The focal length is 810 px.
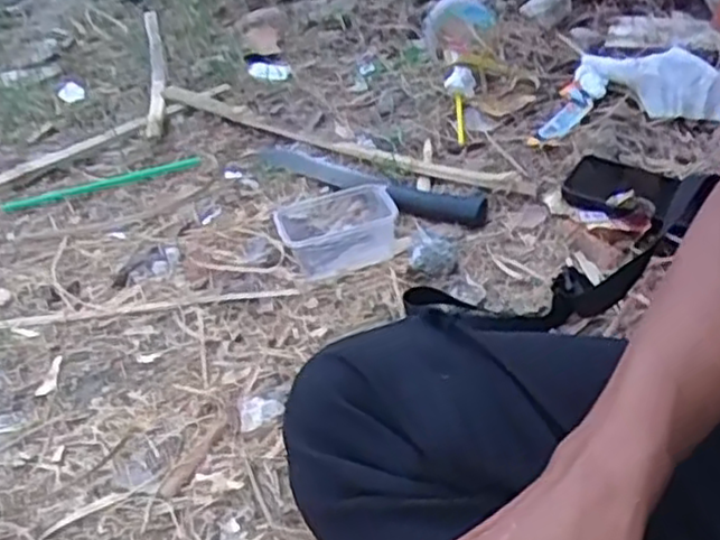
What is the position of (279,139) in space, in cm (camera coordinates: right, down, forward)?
(-9.1, -14.8, 93.1)

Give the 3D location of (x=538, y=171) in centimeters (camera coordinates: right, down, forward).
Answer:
(17.7, -9.7, 79.5)

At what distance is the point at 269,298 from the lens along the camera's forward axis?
71.4cm

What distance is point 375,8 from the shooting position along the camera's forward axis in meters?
1.21

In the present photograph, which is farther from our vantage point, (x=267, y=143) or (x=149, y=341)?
(x=267, y=143)

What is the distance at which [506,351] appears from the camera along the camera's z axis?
17.48 inches

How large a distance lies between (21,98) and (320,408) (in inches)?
34.14

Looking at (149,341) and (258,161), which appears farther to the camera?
(258,161)

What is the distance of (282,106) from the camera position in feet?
3.27

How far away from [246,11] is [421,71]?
0.36 metres

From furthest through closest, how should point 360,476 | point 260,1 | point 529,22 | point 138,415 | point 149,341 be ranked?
point 260,1 → point 529,22 → point 149,341 → point 138,415 → point 360,476

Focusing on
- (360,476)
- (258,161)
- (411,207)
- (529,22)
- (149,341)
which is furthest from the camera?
(529,22)

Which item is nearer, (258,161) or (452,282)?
(452,282)

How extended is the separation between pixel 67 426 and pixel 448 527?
1.133 feet

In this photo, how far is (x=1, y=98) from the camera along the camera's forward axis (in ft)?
3.72

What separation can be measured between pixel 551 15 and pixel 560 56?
4.28 inches

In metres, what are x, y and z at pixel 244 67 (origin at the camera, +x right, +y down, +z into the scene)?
(-0.150, -0.264, 1.075)

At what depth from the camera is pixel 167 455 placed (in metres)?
0.58

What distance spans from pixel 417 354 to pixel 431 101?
1.848 ft

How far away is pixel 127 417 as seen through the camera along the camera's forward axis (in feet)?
2.02

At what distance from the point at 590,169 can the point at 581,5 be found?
43.9cm

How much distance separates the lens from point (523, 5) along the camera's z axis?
1.14 metres

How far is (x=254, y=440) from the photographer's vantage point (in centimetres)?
58.2
